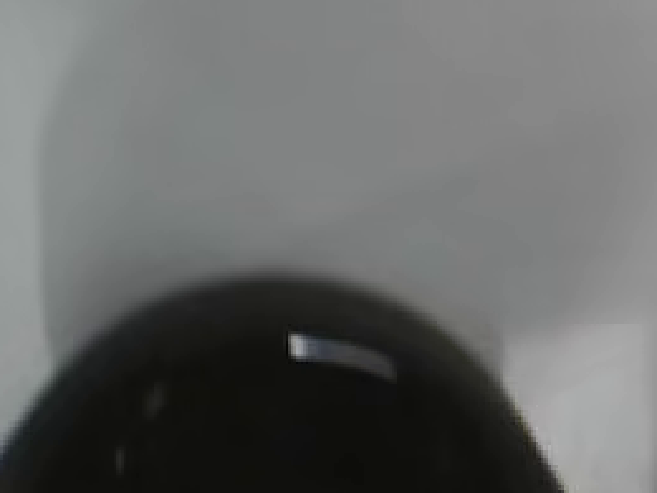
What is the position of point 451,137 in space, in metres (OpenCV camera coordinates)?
(0.012, -0.011, 0.123)

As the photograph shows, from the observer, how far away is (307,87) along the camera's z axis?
0.398 feet

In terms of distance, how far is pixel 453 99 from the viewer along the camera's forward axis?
0.122 m

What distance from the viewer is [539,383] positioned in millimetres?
132

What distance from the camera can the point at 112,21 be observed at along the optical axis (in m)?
0.119

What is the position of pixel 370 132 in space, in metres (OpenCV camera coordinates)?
(0.004, -0.011, 0.123)

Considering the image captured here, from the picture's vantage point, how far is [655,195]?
0.413 feet

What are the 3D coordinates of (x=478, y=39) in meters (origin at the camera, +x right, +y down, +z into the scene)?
(0.014, -0.020, 0.120)

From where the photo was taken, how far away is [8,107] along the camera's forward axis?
12.1 centimetres

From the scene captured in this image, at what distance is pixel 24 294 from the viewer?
12.7cm

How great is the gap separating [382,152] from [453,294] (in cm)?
1.6

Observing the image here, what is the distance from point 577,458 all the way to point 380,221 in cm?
3.4

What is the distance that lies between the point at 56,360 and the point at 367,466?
3.4 cm

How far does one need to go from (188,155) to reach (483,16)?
0.031 meters

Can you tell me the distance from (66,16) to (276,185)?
0.026m

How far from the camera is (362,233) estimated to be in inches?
4.96

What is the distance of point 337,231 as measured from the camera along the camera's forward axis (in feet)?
0.413
